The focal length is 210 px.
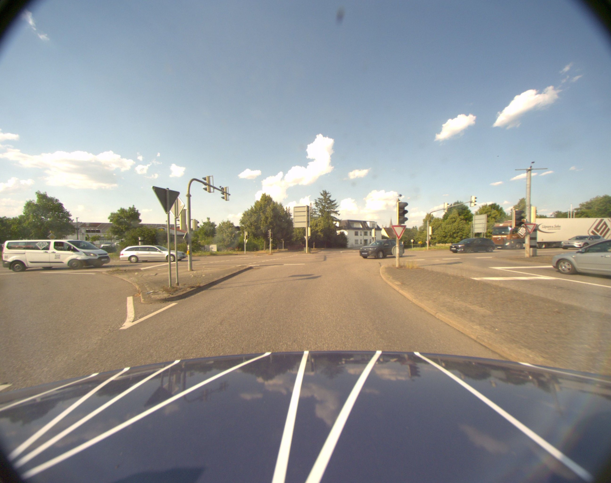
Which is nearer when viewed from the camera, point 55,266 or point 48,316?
point 48,316

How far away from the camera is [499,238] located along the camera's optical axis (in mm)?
28595

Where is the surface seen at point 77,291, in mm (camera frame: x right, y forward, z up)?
(-8602, 8062, -1779)

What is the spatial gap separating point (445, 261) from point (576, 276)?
23.6 feet

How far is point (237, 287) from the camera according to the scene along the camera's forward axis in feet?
26.2

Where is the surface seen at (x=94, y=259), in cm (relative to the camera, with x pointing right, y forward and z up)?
(-1387, 1404, -104)

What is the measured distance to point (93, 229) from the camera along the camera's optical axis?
73.3m

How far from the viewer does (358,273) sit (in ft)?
35.5

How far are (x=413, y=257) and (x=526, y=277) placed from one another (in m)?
11.0

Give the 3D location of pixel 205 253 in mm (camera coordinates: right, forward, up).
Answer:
(-14276, 30184, -1297)

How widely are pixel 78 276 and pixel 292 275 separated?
1161cm

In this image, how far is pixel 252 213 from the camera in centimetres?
3469

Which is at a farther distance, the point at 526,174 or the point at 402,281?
the point at 526,174

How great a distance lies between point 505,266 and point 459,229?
43779 millimetres

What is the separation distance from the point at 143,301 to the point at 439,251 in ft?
101

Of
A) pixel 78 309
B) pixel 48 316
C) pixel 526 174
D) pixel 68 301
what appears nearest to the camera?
pixel 48 316

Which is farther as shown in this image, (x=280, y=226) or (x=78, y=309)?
(x=280, y=226)

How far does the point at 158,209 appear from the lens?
613 centimetres

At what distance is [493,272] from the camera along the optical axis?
10481 millimetres

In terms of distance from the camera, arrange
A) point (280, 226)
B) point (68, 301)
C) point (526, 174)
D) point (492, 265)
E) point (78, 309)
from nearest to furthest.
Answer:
1. point (78, 309)
2. point (68, 301)
3. point (492, 265)
4. point (526, 174)
5. point (280, 226)

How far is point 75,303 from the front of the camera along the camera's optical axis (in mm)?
6382

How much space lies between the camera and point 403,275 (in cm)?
914

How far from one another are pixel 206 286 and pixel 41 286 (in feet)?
26.4
